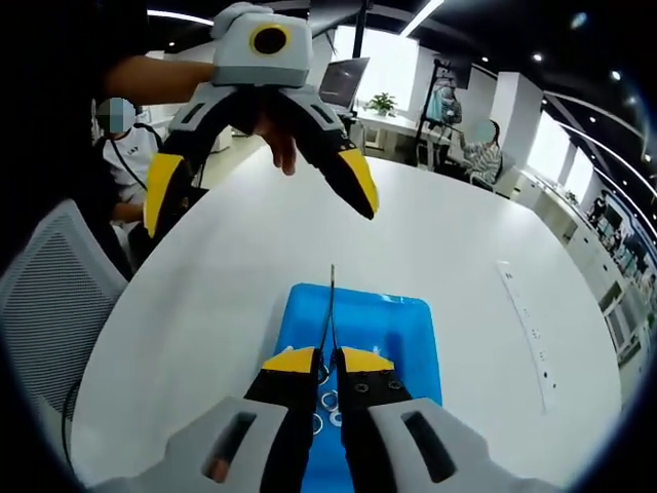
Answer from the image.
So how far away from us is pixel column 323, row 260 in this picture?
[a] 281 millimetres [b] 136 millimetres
[a] 281 millimetres
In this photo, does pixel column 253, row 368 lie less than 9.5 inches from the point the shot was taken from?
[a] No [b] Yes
[b] Yes
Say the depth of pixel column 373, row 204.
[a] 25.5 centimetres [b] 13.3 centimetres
[b] 13.3 centimetres
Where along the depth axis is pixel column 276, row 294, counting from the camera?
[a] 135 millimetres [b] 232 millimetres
[b] 232 millimetres
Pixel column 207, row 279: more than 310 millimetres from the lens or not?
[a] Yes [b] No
[b] No
